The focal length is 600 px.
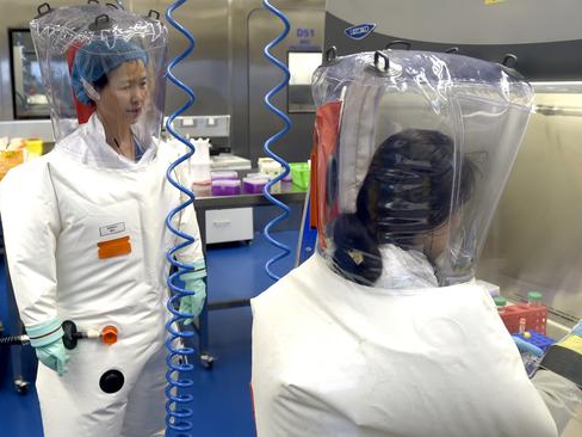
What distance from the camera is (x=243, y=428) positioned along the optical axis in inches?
106

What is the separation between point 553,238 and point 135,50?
138 cm

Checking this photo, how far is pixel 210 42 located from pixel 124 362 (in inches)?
172

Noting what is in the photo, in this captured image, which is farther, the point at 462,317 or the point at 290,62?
the point at 290,62

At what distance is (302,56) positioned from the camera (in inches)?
224

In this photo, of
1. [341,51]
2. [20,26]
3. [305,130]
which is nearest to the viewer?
[341,51]

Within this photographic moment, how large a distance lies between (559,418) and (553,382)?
0.07 meters

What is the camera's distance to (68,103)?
190 centimetres

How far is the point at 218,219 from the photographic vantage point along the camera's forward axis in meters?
5.19

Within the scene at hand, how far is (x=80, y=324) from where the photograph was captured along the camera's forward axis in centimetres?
180

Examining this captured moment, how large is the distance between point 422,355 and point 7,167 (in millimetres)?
2449

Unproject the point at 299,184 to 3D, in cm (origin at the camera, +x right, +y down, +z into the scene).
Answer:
(5, -19, 334)

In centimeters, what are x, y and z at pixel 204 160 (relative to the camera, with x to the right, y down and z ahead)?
(-48, -32, 330)

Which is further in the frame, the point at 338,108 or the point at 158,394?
the point at 158,394

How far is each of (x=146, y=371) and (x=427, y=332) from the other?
1234 mm

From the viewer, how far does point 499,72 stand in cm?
116

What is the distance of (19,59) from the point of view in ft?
16.3

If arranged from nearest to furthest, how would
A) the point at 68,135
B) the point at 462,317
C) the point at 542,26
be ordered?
the point at 462,317 < the point at 542,26 < the point at 68,135

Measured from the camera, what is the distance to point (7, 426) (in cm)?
259

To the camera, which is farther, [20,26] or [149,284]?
[20,26]

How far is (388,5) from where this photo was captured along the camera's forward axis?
6.86 feet

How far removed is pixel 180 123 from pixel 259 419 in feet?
15.2

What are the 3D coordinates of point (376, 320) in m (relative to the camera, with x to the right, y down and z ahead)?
(0.14, 0.17, 0.98)
